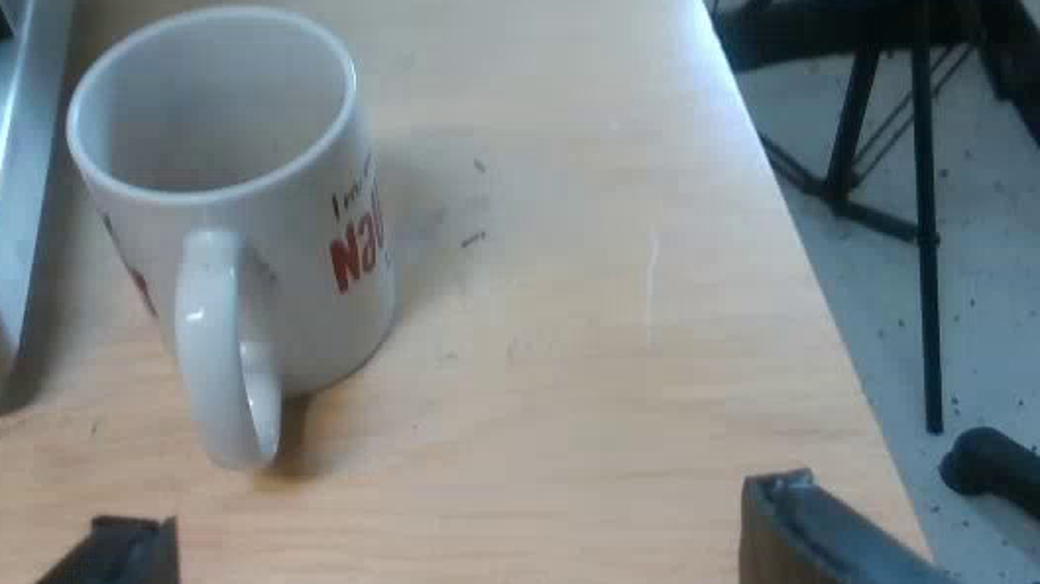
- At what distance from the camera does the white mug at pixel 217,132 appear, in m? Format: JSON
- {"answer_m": 0.386}
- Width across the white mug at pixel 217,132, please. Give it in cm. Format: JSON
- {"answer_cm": 7.6}
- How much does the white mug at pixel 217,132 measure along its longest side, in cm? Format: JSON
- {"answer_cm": 12.1}
